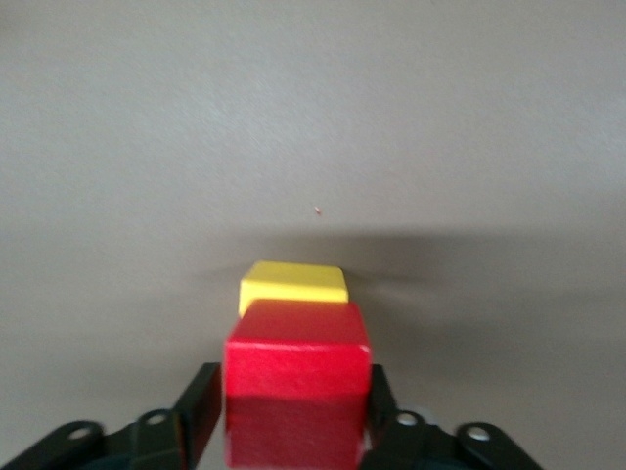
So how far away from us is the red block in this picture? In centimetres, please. 12.9 cm
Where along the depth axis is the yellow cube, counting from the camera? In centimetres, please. 17.5 cm
